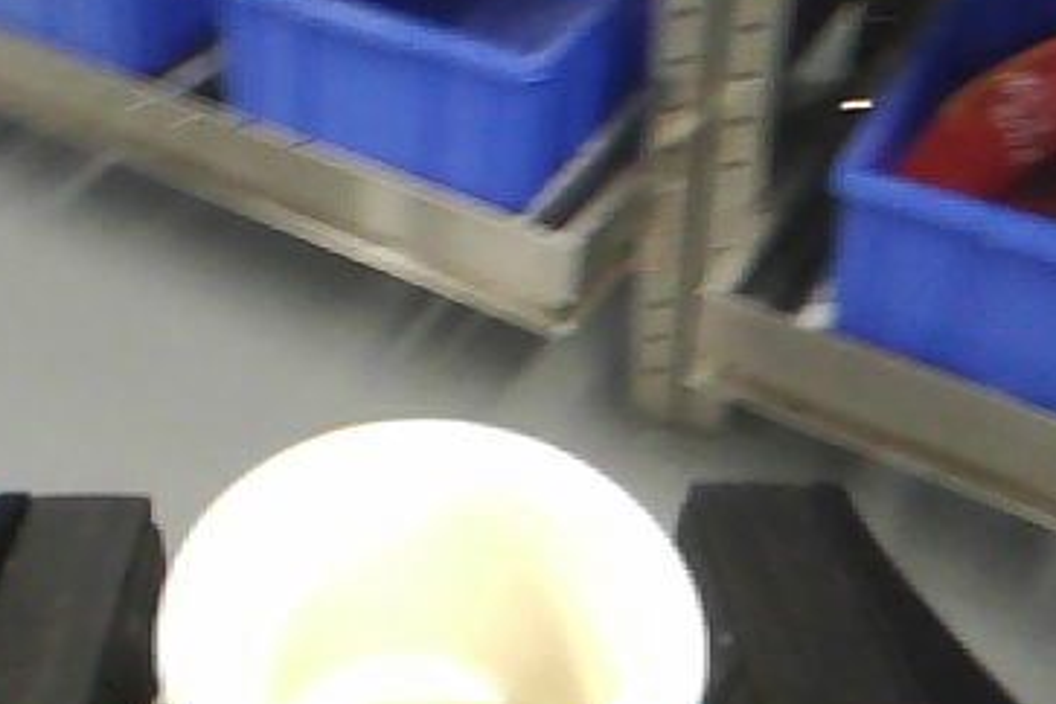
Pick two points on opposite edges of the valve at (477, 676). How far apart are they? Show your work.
True size ≈ 4.0 cm
Endpoints: (158, 676), (705, 676)
Apparent size = 705 − 158 = 547 px
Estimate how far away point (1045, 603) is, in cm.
141.6
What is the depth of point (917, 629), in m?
0.106
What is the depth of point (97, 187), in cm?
191.2
